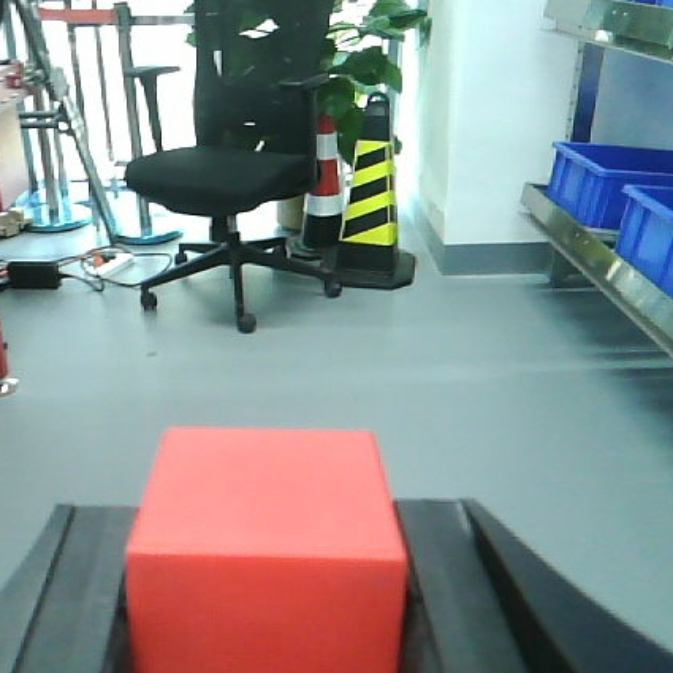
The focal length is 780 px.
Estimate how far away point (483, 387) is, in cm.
202.7
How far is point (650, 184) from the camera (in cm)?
195.6
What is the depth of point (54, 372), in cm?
220.5
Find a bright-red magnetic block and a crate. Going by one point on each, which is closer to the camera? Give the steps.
Bright-red magnetic block: pixel (268, 561), depth ≈ 8.8 cm
Crate: pixel (593, 173), depth ≈ 204.6 cm
Comparison: 8.8 < 204.6
Closer to the camera: bright-red magnetic block
